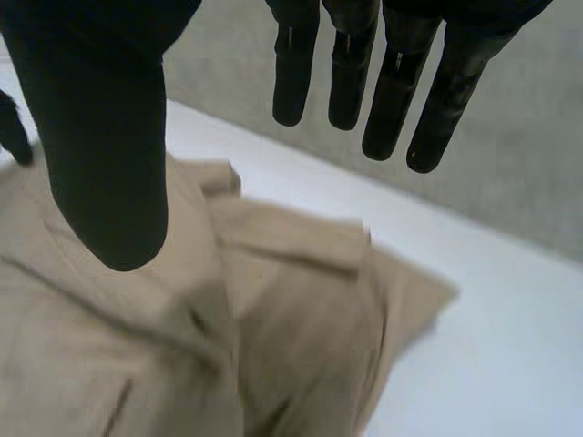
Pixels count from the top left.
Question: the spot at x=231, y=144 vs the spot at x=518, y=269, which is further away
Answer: The spot at x=231, y=144.

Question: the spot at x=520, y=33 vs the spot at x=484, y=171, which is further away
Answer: The spot at x=484, y=171.

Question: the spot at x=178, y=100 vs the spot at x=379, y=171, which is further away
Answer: The spot at x=178, y=100.

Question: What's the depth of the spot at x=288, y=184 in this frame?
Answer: 60.4 cm.

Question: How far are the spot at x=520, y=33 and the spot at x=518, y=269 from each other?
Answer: 36.8 cm.

